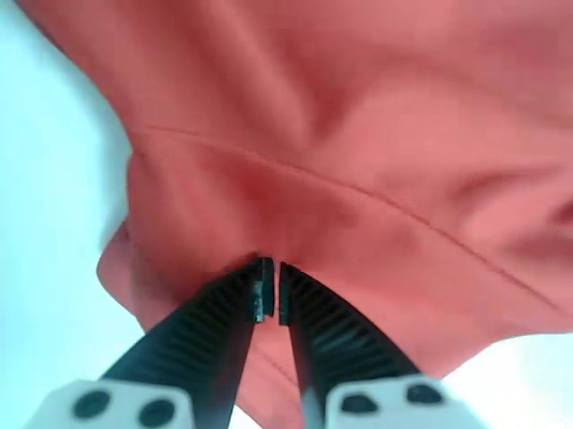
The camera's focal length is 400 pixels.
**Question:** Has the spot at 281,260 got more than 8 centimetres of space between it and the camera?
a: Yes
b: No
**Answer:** a

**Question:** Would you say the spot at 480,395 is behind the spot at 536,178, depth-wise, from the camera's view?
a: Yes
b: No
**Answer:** a

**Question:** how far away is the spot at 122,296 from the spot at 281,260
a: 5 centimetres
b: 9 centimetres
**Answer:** a

